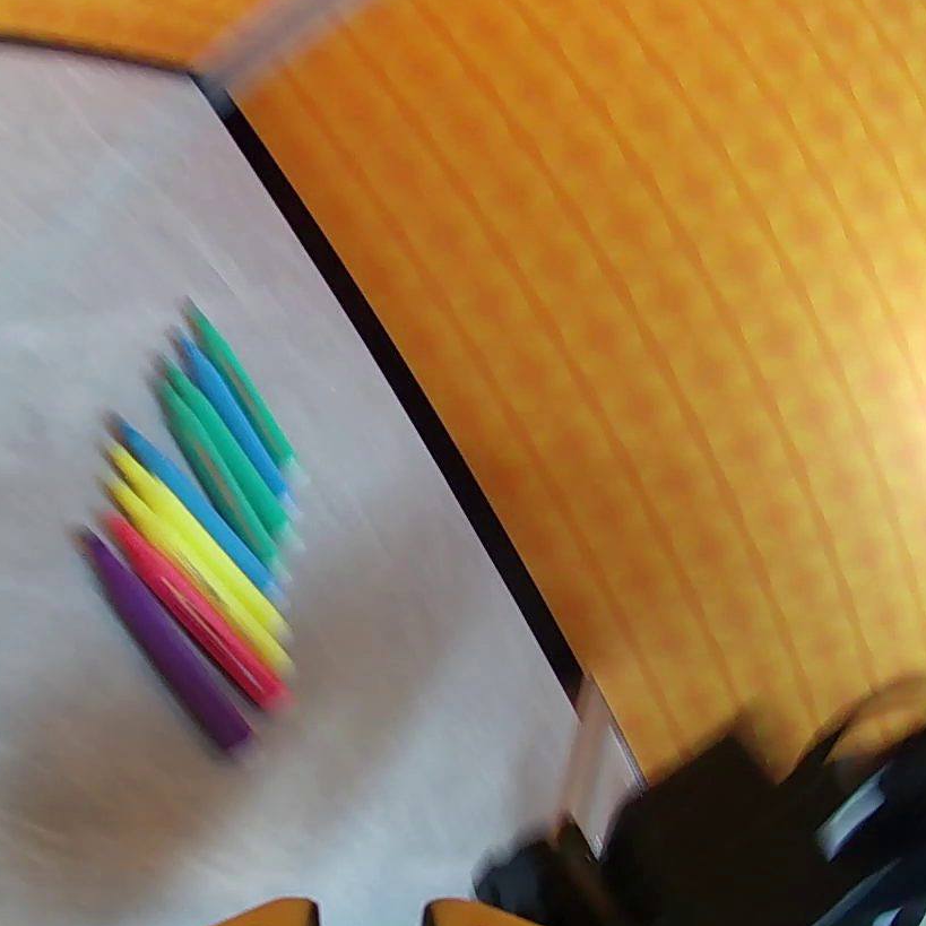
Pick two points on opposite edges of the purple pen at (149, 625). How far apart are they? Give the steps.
Actual size ≈ 11.9 cm
Opposite edges: (80, 531), (239, 746)
Size in pixels = sqrt((239 - 80)^2 + (746 - 531)^2) = 267 px
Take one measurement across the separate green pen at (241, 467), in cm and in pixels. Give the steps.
Actual size ≈ 11.7 cm
Opposite edges: (168, 358), (284, 532)
Size in pixels = sqrt((284 - 168)^2 + (532 - 358)^2) = 209 px
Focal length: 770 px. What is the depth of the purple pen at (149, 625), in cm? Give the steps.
Depth = focal length * actual size / size in pixels = 770 * 11.9 / 267 = 34.3 cm
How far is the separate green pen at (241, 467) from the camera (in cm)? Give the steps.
Depth = focal length * actual size / size in pixels = 770 * 11.7 / 209 = 43.1 cm
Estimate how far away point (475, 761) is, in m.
0.51
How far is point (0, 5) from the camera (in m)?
0.38
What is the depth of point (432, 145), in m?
0.63
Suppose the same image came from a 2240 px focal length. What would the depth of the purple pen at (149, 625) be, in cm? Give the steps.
Depth = focal length * actual size / size in pixels = 2240 * 11.9 / 267 = 99.8 cm
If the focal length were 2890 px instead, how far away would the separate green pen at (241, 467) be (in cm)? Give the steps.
Depth = focal length * actual size / size in pixels = 2890 * 11.7 / 209 = 161.8 cm
